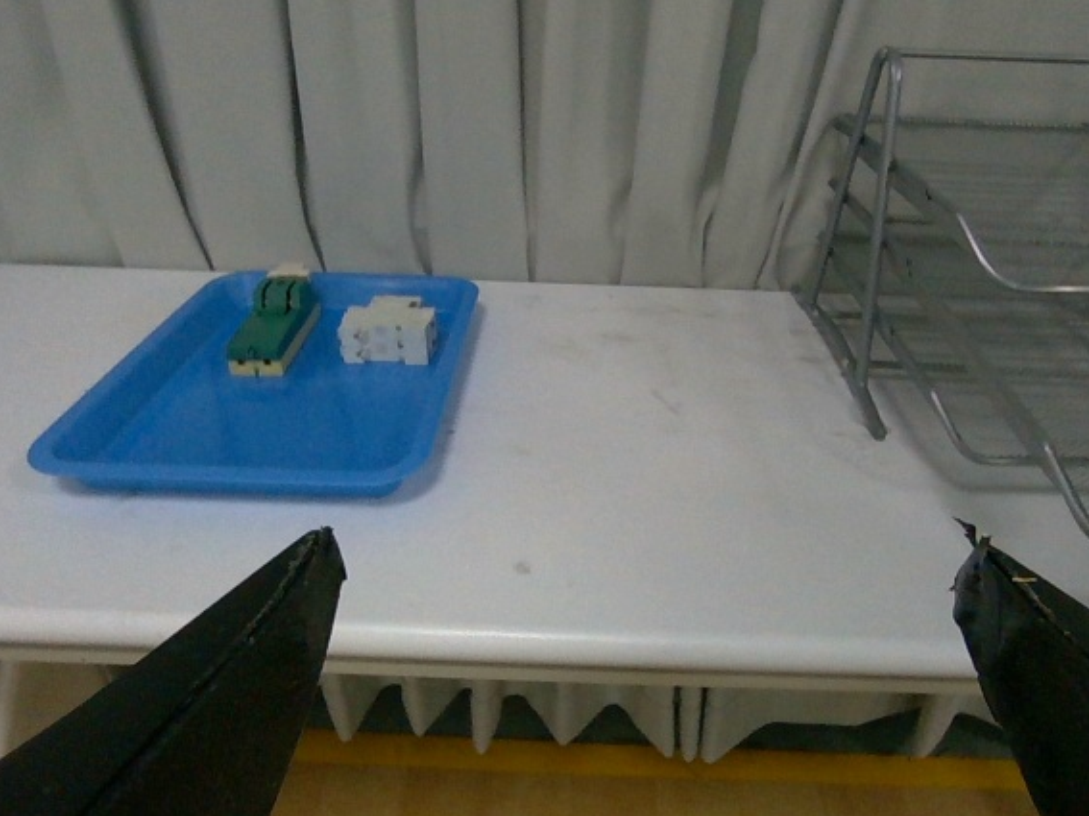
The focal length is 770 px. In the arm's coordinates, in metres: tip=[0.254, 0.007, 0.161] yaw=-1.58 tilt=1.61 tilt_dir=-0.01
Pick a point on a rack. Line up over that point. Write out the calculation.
Rack: at (1005, 277)
Where the gripper would land: below the image
Error right in the image ≈ 0.252 m
Error up in the image ≈ 0.345 m
Image right, in the arm's axes = (cos(yaw), sin(yaw)) = (cos(-1.58), sin(-1.58)) = (-0.009, -1.000)
Image up, in the arm's axes = (-sin(yaw), cos(yaw)) = (1.000, -0.009)
Move = error right · image right + error up · image up = 0.252 · (-0.009, -1.000) + 0.345 · (1.000, -0.009) = (0.343, -0.255) m
New position = tip + move = (0.254, 0.007) + (0.343, -0.255) = (0.597, -0.248) m
Length of the move = √(0.343² + (-0.255)²) = 0.427 m
Lined up to begin with (within 0.02 m)? 0.427 ≥ 0.02, so no
